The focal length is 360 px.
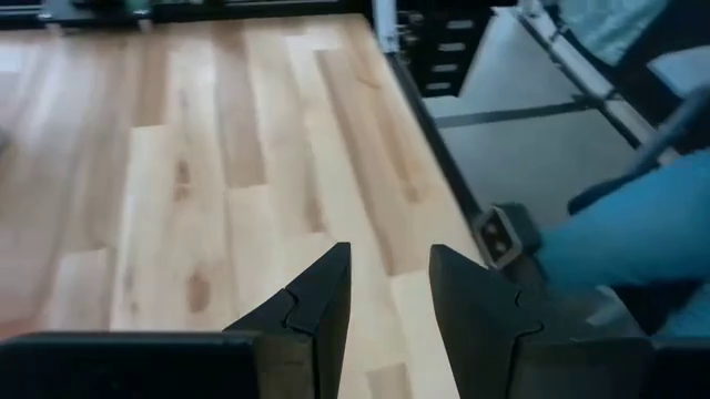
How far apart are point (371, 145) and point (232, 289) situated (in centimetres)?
21.4

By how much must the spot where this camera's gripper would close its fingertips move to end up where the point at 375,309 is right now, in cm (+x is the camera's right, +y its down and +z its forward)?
(0.5, 7.2, 19.4)

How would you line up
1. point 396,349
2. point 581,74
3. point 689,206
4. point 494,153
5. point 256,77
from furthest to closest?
point 581,74 → point 494,153 → point 689,206 → point 256,77 → point 396,349

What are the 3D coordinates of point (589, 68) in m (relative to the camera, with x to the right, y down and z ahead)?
(1.468, -0.848, 2.244)

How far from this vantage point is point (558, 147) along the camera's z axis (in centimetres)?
180.1

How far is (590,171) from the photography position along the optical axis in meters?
1.73

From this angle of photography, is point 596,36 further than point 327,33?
Yes

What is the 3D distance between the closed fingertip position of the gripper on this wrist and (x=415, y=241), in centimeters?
24.1

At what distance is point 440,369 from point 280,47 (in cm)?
44.9

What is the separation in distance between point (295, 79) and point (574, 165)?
1.70 metres

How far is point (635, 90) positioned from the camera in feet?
6.69

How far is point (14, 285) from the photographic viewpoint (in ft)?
0.94

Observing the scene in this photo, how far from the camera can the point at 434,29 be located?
2.064ft

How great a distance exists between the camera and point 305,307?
0.07m

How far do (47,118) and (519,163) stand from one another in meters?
1.73

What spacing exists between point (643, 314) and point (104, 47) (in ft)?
3.54

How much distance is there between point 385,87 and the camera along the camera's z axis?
475 millimetres

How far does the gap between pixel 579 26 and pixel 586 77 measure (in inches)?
14.51

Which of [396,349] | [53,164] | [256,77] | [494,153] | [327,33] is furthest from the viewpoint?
[494,153]

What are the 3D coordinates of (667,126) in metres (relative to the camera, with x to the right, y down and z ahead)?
(0.772, -0.188, 0.883)

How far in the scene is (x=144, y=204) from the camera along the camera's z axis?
33.9 cm

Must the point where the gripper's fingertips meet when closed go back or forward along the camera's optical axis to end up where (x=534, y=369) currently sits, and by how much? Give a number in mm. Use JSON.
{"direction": "back", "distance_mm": 56}

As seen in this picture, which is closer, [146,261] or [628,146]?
[146,261]

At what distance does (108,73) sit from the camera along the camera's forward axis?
434mm

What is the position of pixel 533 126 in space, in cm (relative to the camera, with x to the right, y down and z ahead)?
(92.3, -39.6, 187.4)

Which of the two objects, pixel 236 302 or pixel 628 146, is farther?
pixel 628 146

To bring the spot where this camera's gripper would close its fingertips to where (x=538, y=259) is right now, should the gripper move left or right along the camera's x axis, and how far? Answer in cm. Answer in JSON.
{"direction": "right", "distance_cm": 14.2}
